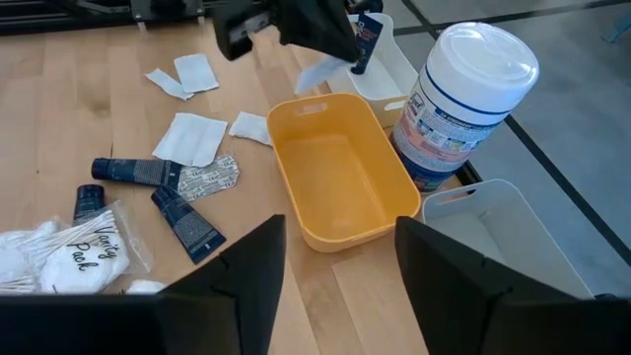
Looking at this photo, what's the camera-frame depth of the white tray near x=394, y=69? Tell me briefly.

Somewhere near 22.7 inches.

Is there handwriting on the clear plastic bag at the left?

Yes, the bag has handwriting on it.

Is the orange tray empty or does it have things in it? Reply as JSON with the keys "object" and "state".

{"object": "orange tray", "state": "empty"}

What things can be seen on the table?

There are small dark blue tubes, flat white packets, a bag of cotton swabs and other white items, a white-lidded tub, an orange tray and some pale trays.

